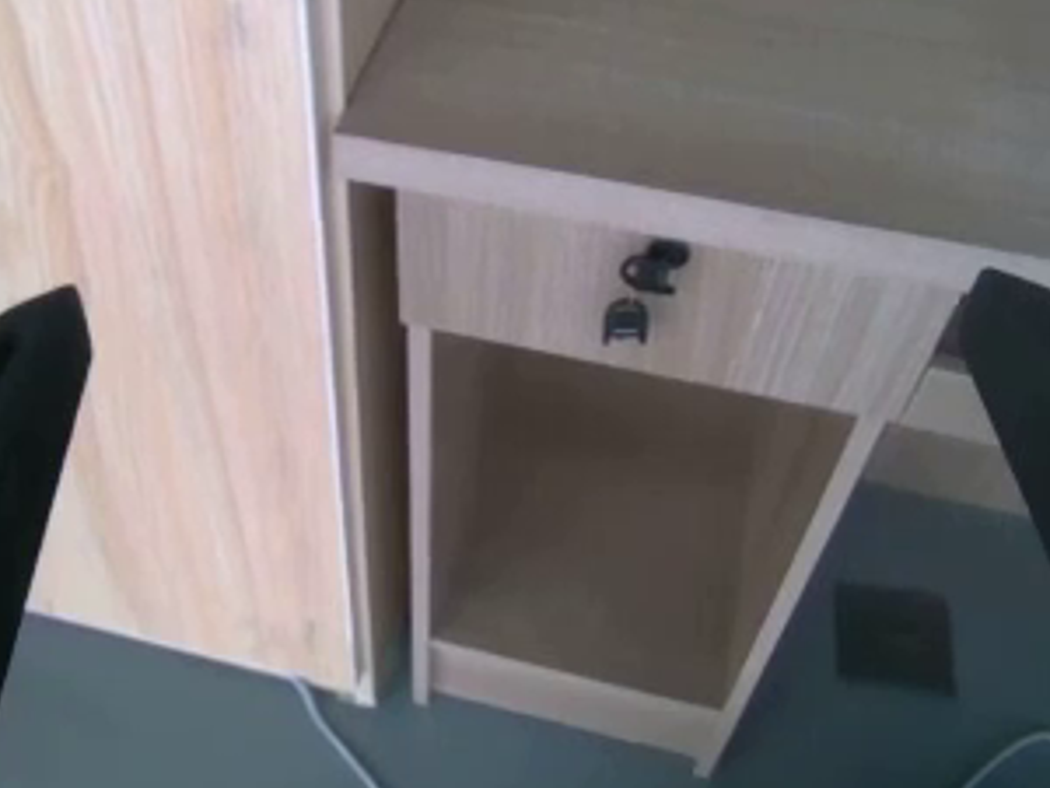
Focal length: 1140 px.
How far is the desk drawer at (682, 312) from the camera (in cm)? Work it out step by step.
Real size ≈ 27.1 cm
Edge pixels: (400, 262), (927, 356)
Size in pixels = √((927 − 400)² + (356 − 262)²) = 535 px
Distance = focal length × real size ÷ size in pixels = 1140 × 27.1 ÷ 535 = 57.7 cm
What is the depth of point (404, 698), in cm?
101.7
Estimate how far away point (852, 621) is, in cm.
105.4
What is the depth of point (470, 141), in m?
0.536
